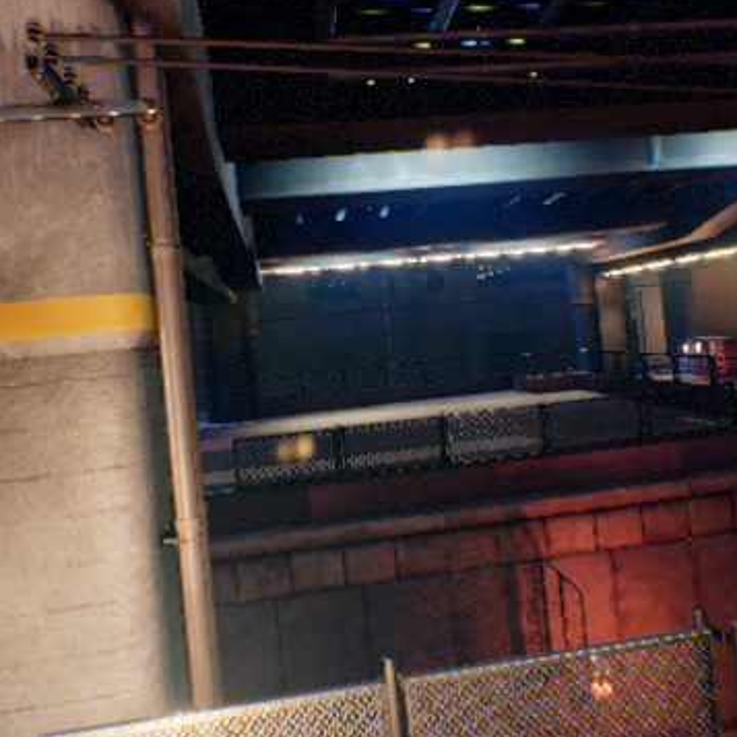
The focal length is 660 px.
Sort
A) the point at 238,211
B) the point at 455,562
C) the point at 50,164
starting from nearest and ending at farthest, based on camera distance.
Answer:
the point at 50,164 → the point at 238,211 → the point at 455,562

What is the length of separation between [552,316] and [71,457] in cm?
4773

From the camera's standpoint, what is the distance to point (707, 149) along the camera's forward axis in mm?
16625

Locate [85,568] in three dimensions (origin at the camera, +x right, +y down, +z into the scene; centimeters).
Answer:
(-247, 172, 587)

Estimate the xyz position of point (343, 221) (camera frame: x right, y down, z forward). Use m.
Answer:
(-1.03, -6.07, 26.60)

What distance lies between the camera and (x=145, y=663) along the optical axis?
19.8 feet

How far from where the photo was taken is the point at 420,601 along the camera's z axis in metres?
15.7

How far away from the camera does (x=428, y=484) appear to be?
1578 centimetres

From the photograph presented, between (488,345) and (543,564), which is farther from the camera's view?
(488,345)

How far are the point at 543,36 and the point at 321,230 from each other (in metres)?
17.1

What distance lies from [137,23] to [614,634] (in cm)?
1627

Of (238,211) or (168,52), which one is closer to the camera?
(168,52)

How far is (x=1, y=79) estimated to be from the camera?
5.50 meters

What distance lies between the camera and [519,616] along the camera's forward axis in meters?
16.1

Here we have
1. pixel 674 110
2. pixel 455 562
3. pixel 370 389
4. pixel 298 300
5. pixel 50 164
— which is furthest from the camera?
pixel 298 300

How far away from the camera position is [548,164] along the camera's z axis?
1610 cm

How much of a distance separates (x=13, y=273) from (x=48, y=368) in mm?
868

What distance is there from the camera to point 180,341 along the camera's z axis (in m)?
6.34

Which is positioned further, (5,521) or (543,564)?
(543,564)

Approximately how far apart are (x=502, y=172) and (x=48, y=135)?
12348mm

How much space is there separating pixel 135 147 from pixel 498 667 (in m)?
5.34

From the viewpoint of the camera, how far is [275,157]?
38.6 feet

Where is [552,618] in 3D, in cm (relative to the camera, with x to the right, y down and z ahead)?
(433, 583, 1617)
